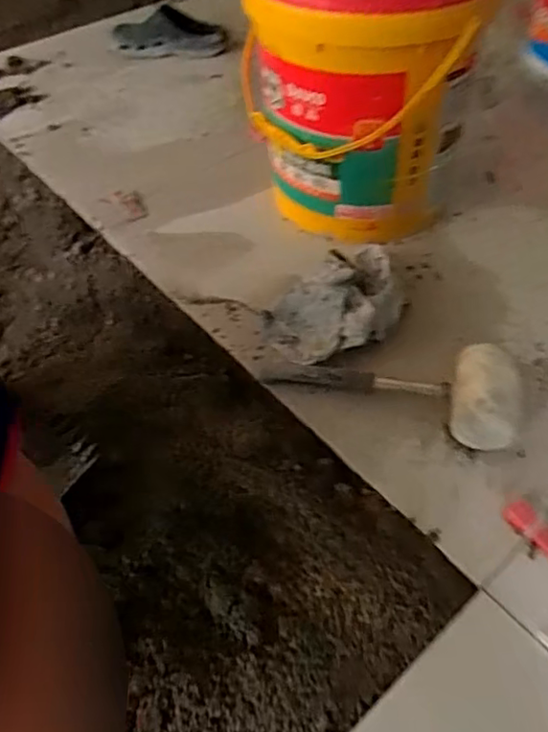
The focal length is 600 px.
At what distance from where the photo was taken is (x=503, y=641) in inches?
20.87

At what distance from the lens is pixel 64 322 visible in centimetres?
89.9

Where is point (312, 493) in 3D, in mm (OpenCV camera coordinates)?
(40, 130, 624)

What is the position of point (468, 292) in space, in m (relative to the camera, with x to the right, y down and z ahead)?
(0.261, -0.099, 0.794)

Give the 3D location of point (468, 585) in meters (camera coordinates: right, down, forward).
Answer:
(0.178, 0.201, 0.562)

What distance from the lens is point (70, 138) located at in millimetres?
1063

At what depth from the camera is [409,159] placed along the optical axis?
76.8 centimetres

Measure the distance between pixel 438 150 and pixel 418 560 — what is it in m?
0.514

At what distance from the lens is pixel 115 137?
106.7cm

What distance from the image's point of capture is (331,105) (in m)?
0.711

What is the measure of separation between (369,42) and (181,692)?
2.169ft

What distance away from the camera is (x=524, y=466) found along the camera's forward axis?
0.625 m

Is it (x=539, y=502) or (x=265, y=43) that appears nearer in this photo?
(x=539, y=502)

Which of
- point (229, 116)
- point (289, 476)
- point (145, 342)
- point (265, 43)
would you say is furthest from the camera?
point (229, 116)

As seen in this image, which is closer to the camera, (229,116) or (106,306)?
(106,306)

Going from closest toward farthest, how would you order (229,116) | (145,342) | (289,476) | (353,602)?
(353,602) → (289,476) → (145,342) → (229,116)

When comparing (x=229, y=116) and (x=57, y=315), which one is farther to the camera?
(x=229, y=116)

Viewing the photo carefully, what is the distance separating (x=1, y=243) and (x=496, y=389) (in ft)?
2.776

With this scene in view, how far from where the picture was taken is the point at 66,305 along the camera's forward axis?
2.989 feet

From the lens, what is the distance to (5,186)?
1.087m

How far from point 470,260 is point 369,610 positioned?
490mm

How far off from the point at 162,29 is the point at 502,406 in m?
1.076

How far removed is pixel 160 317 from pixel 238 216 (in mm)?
208
